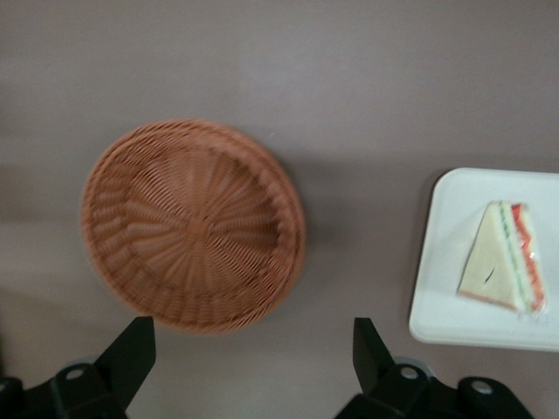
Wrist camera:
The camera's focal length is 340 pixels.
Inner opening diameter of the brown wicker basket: 10.8in
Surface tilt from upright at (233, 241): 89 degrees
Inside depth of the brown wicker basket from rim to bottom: 1.8in
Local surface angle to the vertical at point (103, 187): 29 degrees
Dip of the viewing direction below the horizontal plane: 74 degrees
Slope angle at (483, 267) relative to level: 2 degrees
